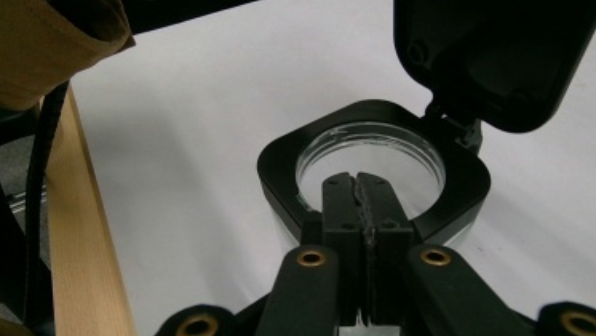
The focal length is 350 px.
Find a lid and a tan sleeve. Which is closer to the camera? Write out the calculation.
Lid: at (492, 40), depth ≈ 12.2 cm
Tan sleeve: at (39, 45), depth ≈ 18.0 cm
Comparison: 12.2 < 18.0
Answer: lid
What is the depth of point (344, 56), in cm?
35.7
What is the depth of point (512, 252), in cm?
19.7
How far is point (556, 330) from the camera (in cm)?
5.3
